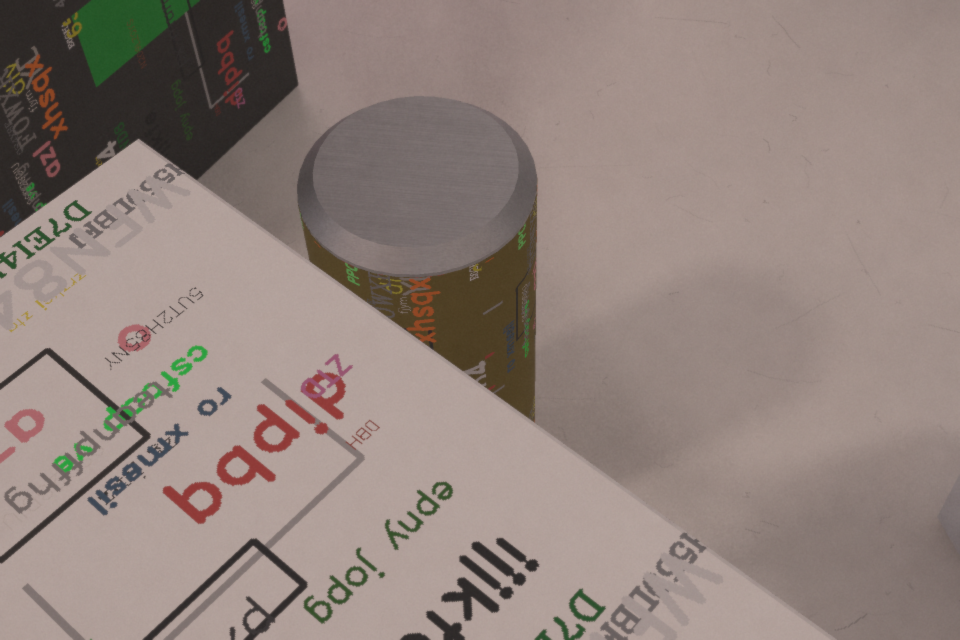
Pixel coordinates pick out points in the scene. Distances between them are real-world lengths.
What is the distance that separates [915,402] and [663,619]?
0.295 metres

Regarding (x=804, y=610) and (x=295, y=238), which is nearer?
(x=804, y=610)

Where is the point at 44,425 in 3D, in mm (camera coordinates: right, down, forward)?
(-50, 12, 151)

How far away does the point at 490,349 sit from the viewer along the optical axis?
306 millimetres

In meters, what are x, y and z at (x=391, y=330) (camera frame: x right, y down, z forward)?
(-0.011, 0.001, 0.158)

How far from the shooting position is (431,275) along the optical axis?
27.6 cm

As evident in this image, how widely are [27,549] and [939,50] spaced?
44.1 centimetres

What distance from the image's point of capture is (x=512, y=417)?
0.493 feet

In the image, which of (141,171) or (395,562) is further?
(141,171)

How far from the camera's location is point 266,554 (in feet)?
0.462

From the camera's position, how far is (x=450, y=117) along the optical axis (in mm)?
297

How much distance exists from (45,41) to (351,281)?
15.2 cm

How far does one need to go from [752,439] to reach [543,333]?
0.074 meters

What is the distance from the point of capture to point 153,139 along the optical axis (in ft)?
1.440

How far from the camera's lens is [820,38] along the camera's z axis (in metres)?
0.506

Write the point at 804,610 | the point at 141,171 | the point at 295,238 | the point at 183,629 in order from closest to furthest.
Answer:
the point at 183,629 < the point at 141,171 < the point at 804,610 < the point at 295,238

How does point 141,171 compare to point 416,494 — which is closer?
point 416,494

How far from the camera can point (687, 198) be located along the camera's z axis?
18.09 inches

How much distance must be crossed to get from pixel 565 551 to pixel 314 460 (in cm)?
3.0

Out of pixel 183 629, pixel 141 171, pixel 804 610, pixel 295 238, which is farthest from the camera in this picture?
pixel 295 238

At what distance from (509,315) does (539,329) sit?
0.414 ft

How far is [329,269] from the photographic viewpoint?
0.941ft

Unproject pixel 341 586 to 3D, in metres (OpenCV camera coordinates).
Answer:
(-0.014, 0.028, 0.138)
